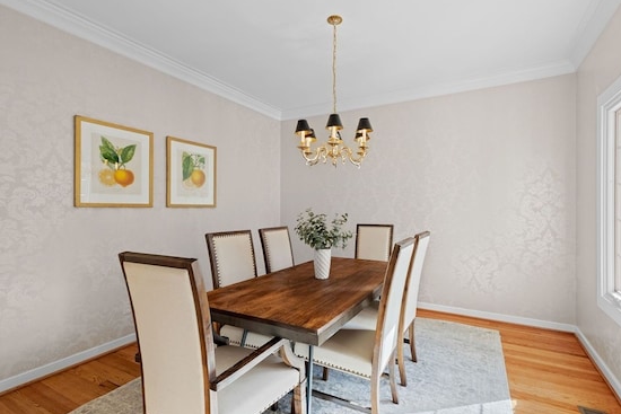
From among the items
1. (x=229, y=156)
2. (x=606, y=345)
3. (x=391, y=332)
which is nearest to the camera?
(x=391, y=332)

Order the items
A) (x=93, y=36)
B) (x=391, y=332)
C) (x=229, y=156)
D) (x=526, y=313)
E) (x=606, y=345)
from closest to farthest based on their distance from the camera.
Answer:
(x=391, y=332), (x=606, y=345), (x=93, y=36), (x=526, y=313), (x=229, y=156)

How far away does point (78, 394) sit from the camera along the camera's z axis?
2187mm

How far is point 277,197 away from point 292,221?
0.43m

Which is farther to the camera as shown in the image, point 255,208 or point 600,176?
point 255,208

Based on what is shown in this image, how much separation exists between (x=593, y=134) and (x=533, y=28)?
99 cm

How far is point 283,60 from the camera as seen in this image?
3.16 meters

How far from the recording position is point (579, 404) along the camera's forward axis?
6.30 ft

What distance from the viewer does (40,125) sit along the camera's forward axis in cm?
236

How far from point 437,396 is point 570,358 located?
1378 mm

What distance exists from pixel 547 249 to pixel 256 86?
3636mm

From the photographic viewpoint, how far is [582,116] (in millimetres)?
2783

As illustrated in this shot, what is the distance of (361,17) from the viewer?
7.86 ft

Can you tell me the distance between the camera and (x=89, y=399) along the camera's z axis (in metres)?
2.12

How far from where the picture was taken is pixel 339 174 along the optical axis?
172 inches

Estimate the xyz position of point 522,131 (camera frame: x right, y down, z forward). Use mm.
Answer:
(2214, -789, 3226)

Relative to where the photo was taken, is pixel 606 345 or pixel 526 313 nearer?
pixel 606 345

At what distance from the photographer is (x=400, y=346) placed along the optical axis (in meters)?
2.08

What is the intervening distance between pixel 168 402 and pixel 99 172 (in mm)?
2087

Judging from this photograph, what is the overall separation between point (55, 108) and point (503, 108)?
13.3 feet

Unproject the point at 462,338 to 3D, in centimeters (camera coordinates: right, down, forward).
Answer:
(142, 123, 291)

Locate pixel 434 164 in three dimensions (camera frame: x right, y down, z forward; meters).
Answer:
(1.47, -0.51, 3.70)

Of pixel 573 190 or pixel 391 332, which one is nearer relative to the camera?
pixel 391 332
